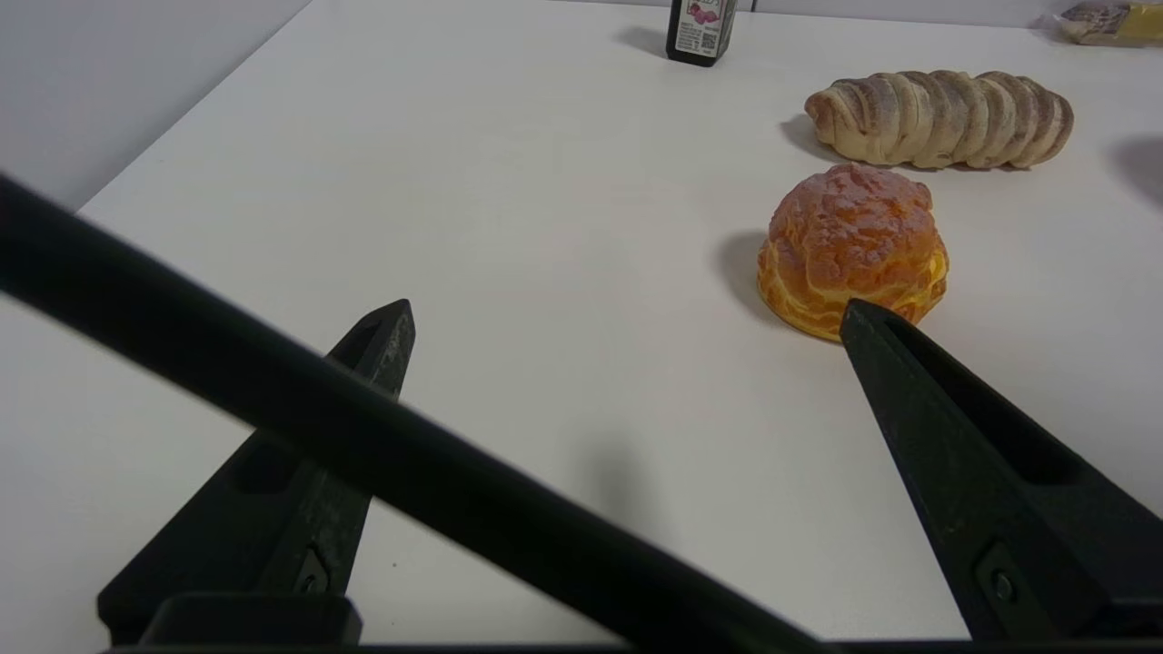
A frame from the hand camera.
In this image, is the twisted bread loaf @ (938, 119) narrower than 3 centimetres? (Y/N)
N
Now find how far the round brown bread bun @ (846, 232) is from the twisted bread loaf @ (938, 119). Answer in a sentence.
Taking depth into account, the twisted bread loaf @ (938, 119) and the round brown bread bun @ (846, 232) are 17.4 centimetres apart.
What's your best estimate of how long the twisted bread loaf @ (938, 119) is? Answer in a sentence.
Measured along its longest side, the twisted bread loaf @ (938, 119) is about 14.3 centimetres.
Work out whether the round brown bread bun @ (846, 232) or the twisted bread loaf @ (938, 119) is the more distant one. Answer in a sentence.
Of the round brown bread bun @ (846, 232) and the twisted bread loaf @ (938, 119), the camera is farther from the twisted bread loaf.
